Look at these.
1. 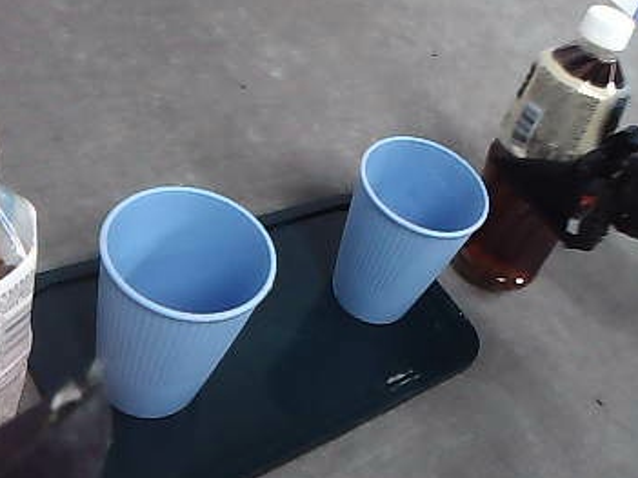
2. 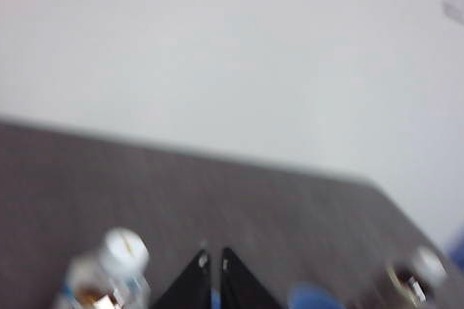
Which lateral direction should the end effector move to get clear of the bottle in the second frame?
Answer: right
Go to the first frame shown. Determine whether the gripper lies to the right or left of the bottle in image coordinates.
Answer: left
